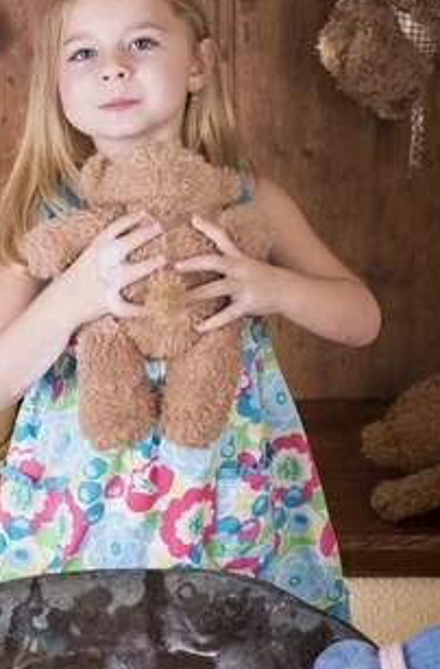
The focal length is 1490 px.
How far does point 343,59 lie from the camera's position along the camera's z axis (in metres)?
1.69

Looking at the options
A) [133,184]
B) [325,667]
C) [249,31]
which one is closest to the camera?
[325,667]

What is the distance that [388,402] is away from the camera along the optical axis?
1927mm

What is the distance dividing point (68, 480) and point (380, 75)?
667 millimetres

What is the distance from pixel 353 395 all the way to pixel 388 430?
7.3 inches

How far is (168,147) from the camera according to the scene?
1151 millimetres

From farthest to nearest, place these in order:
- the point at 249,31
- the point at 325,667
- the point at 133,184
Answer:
the point at 249,31
the point at 133,184
the point at 325,667

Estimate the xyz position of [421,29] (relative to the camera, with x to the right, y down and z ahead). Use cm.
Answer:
(23, -34, 169)

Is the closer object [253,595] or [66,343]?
[253,595]

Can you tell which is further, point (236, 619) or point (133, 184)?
point (133, 184)

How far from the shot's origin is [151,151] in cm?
114

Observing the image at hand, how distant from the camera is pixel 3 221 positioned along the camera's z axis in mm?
1308

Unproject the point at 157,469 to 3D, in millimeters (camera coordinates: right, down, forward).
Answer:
(-53, 114, 1254)

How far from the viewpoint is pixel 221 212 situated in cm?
117

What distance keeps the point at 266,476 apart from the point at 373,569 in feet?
1.05

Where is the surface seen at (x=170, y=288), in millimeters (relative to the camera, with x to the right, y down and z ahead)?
(-37, -34, 1114)

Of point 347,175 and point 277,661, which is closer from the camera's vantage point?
point 277,661

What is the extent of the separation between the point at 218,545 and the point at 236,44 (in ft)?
2.47

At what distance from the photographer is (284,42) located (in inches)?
71.4

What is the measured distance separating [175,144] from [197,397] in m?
0.20

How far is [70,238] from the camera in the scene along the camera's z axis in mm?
1140

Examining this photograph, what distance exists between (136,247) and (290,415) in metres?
0.30

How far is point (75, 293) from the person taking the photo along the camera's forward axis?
114 centimetres
